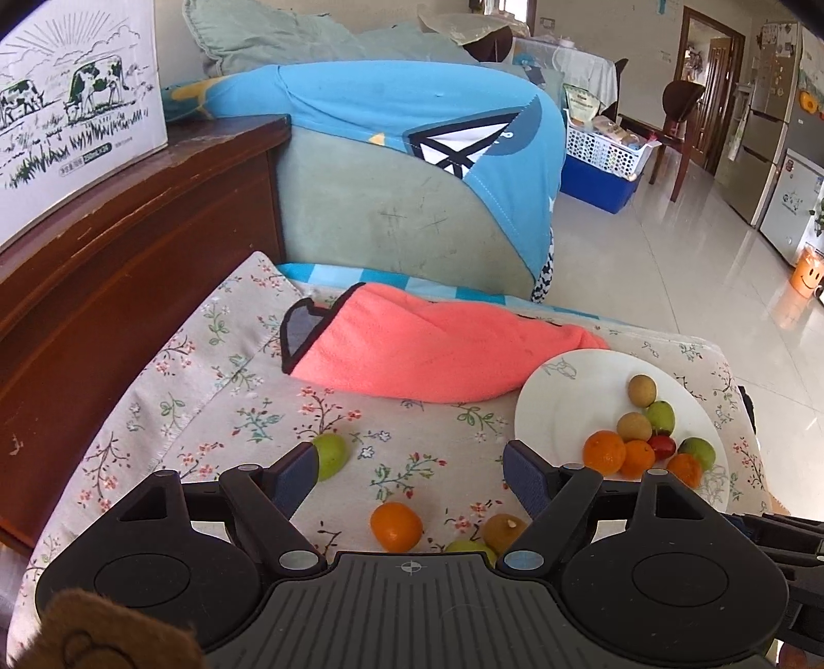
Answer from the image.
**Tell me which of the pink towel and the green oval fruit at (333,454) is more distant from the lens.**
The pink towel

**Tell me the distance between the pink towel at (381,342) and the green oval fruit at (333,454).**
4.3 inches

**Along whichever side is longest, how long is the pink towel?**
9.8 inches

